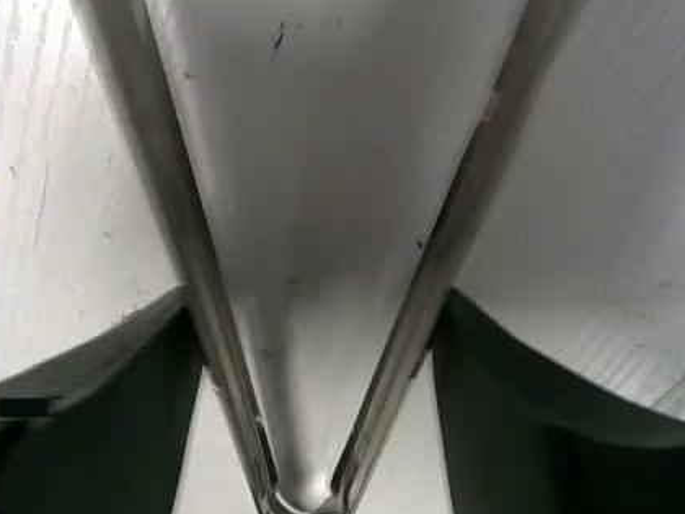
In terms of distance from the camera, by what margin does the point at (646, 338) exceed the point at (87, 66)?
Roughly 5 cm
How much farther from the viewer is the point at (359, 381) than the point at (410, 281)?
Roughly 2 cm
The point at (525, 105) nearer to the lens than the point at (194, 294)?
Yes
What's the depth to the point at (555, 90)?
Roughly 12 cm
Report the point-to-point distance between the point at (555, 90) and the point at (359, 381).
Roughly 9 cm
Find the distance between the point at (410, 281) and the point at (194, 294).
Roughly 5 cm
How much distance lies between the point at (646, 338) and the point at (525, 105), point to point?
Roughly 8 cm
